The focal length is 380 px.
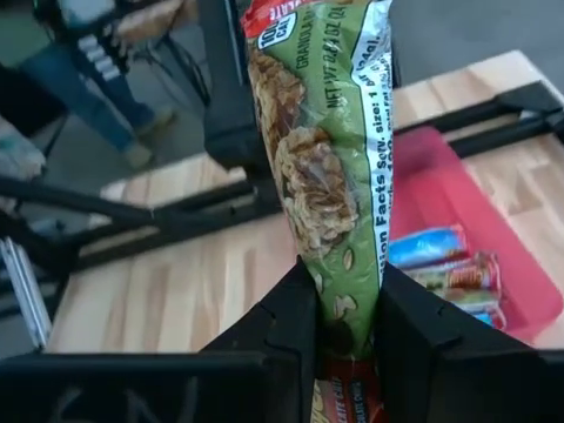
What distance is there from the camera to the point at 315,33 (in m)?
0.079

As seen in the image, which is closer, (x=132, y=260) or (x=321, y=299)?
(x=321, y=299)

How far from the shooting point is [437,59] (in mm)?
1994

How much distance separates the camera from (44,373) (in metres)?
0.035

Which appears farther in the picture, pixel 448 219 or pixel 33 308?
pixel 33 308

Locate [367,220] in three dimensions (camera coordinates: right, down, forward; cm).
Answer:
(1.8, 0.2, 8.1)

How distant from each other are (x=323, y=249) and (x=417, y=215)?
15.61 inches

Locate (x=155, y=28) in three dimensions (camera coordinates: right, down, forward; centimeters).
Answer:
(-43.2, -63.0, 134.2)

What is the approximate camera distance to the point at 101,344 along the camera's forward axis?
1.691 feet

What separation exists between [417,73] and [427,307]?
217.8 centimetres

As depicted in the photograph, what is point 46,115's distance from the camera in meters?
3.073

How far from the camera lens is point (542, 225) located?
0.384 meters

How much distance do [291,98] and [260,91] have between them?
0.011 meters

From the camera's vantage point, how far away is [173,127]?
253.8 cm

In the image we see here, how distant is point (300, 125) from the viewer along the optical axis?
0.273ft

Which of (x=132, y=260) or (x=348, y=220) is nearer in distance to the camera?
(x=348, y=220)

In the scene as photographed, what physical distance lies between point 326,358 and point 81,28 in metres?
1.708

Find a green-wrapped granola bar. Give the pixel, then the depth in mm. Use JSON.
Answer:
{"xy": [326, 154], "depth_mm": 81}
